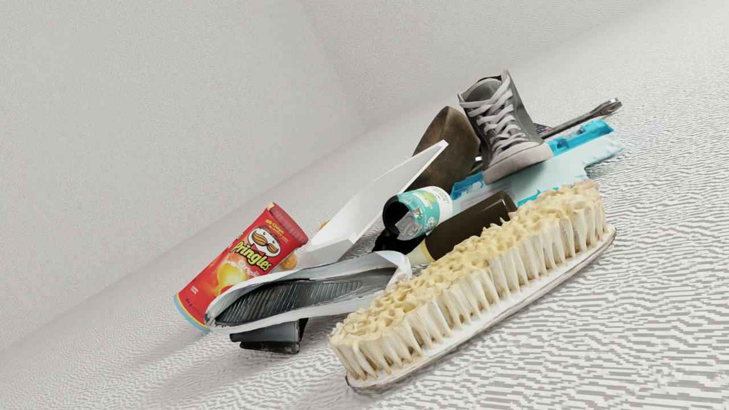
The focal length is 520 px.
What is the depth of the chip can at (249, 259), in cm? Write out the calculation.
Opposite edges: (188, 321), (293, 219)
Actual size across the line of sight ≈ 23.3 cm
Apparent size = √((293 − 188)² + (321 − 219)²) = 146 px
Distance = focal length × actual size / apparent size = 520 × 23.3 / 146 = 83.0 cm
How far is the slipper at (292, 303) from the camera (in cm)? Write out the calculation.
Opposite edges: (204, 319), (411, 276)
Actual size across the line of sight ≈ 24.7 cm
Apparent size = √((411 − 204)² + (319 − 276)²) = 211 px
Distance = focal length × actual size / apparent size = 520 × 24.7 / 211 = 60.9 cm
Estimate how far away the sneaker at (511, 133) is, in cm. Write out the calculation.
Opposite edges: (482, 78), (520, 171)
Actual size across the line of sight ≈ 13.4 cm
Apparent size = √((520 − 482)² + (171 − 78)²) = 100 px
Distance = focal length × actual size / apparent size = 520 × 13.4 / 100 = 69.7 cm
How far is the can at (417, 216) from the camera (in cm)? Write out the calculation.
Opposite edges: (383, 224), (450, 198)
Actual size across the line of sight ≈ 8.8 cm
Apparent size = √((450 − 383)² + (224 − 198)²) = 72 px
Distance = focal length × actual size / apparent size = 520 × 8.8 / 72 = 63.6 cm
